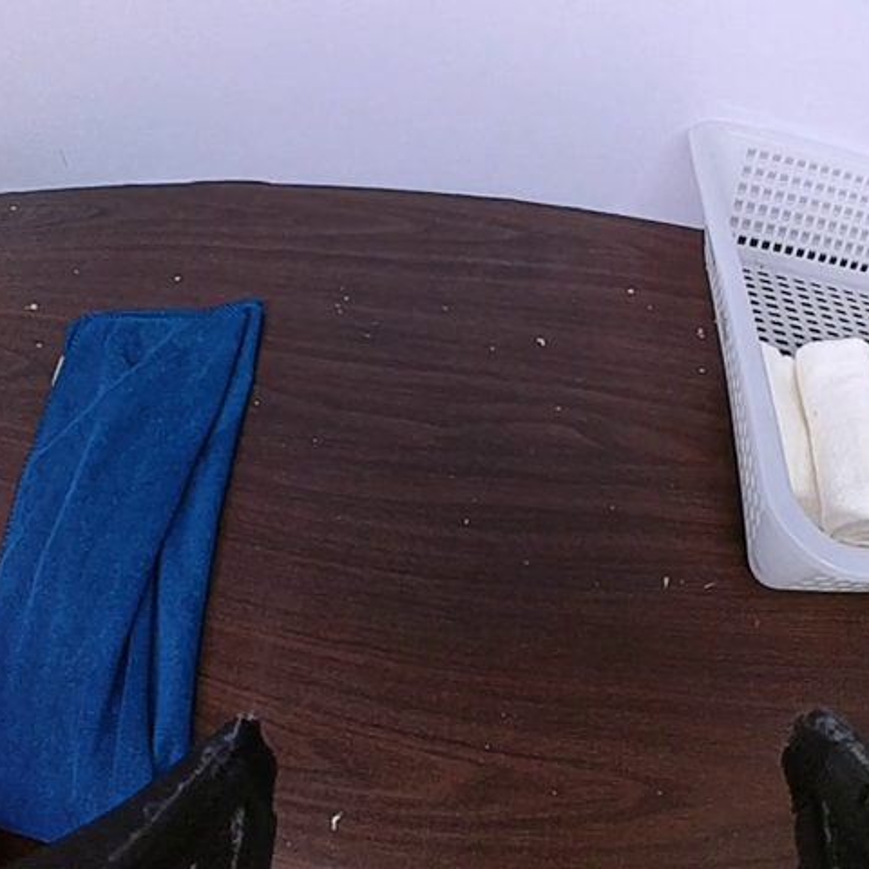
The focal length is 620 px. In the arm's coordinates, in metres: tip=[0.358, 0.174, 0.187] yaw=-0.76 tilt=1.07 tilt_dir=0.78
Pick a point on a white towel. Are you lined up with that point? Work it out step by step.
White towel: at (862, 515)
Going straight down, the gripper lands at: (507, 807)
Offset right in the picture ≈ 0.170 m
Offset up in the picture ≈ 0.117 m
Picture right, in the arm's axes = (cos(yaw), sin(yaw)) = (cos(-0.76), sin(-0.76)) = (0.725, -0.689)
Picture up, in the arm's axes = (-sin(yaw), cos(yaw)) = (0.689, 0.725)
Move = offset right * picture right + offset up * picture up = 0.170 * (0.725, -0.689) + 0.117 * (0.689, 0.725) = (0.204, -0.032) m
Target = tip + move = (0.358, 0.174) + (0.204, -0.032) = (0.562, 0.142) m
Distance to move = sqrt(0.204^2 + (-0.032)^2) = 0.206 m
Lined up (within 0.02 m)? 0.206 >= 0.02, so no
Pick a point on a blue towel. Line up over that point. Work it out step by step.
Blue towel: at (73, 705)
Going straight down, the gripper lands at: (507, 807)
Offset right in the picture ≈ -0.215 m
Offset up in the picture ≈ 0.018 m
Picture right, in the arm's axes = (cos(yaw), sin(yaw)) = (cos(-0.76), sin(-0.76)) = (0.725, -0.689)
Picture up, in the arm's axes = (-sin(yaw), cos(yaw)) = (0.689, 0.725)
Move = offset right * picture right + offset up * picture up = -0.215 * (0.725, -0.689) + 0.018 * (0.689, 0.725) = (-0.143, 0.161) m
Target = tip + move = (0.358, 0.174) + (-0.143, 0.161) = (0.215, 0.335) m
Distance to move = sqrt((-0.143)^2 + 0.161^2) = 0.215 m
Lined up already (within 0.02 m)? 0.215 >= 0.02, so no
